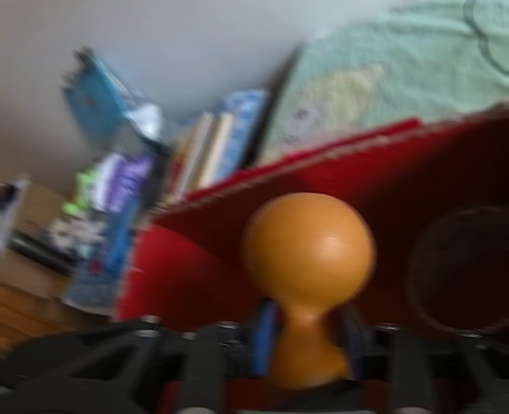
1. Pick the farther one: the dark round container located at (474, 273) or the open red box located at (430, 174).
The dark round container.
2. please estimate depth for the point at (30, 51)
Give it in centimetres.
82.5 cm.
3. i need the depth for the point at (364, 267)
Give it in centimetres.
13.3 cm.
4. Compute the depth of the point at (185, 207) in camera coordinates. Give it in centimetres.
28.5 cm.
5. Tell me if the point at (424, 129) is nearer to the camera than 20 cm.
Yes.
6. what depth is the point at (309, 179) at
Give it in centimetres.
21.7 cm.
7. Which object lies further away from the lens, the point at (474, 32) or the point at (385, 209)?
The point at (474, 32).
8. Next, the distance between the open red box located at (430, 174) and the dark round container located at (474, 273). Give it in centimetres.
9.2 cm.
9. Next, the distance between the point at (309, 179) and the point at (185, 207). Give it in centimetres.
11.1 cm.
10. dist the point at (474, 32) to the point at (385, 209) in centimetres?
29.0 cm.
